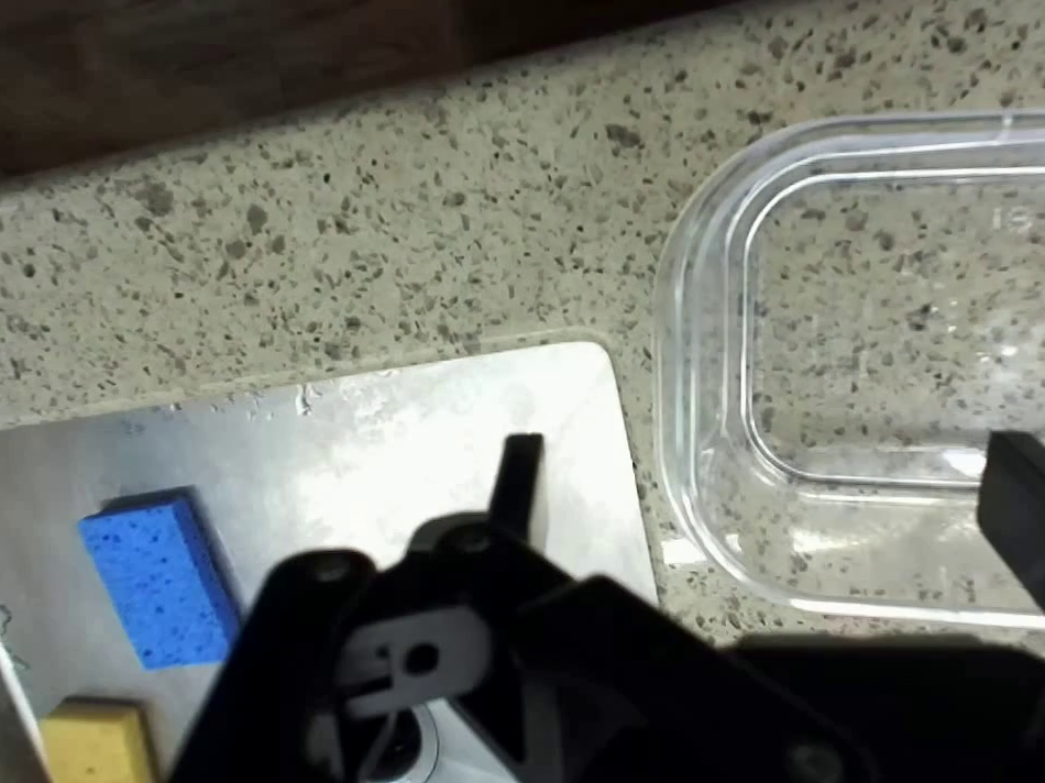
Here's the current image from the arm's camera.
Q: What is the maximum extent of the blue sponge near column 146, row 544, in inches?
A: About 4.5 inches.
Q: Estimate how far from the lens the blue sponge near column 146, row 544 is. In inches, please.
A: About 20.4 inches.
